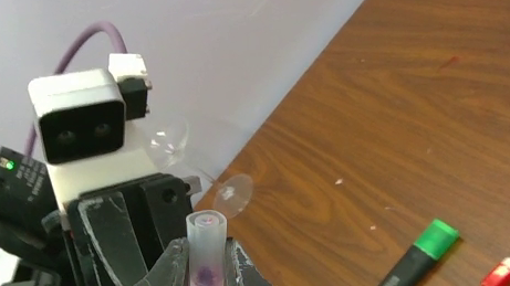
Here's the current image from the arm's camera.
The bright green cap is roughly 3.2cm across.
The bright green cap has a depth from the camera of 39.7cm.
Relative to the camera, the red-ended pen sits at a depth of 34.8cm.
